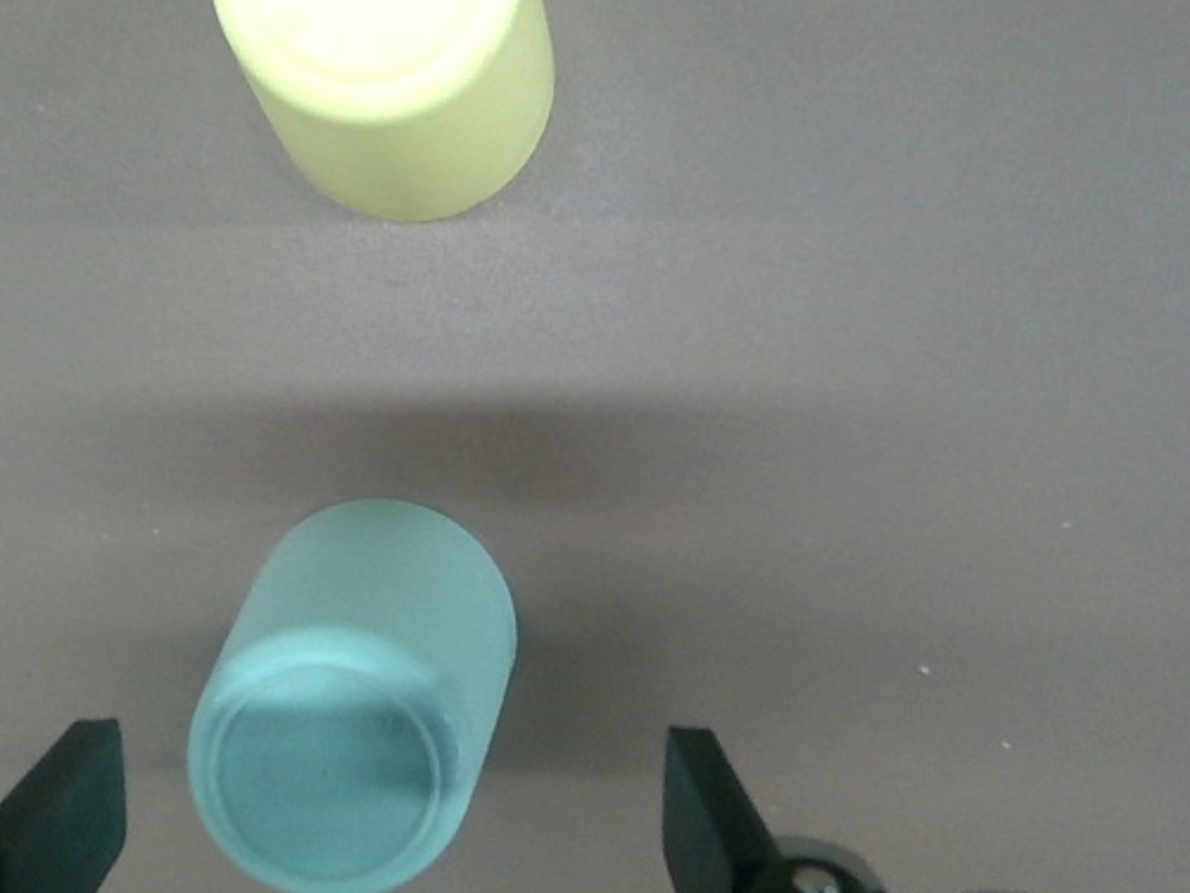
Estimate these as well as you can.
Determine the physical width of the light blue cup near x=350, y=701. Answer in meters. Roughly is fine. Something like 0.06 meters.
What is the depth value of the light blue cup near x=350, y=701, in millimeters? Estimated at 170 millimeters.
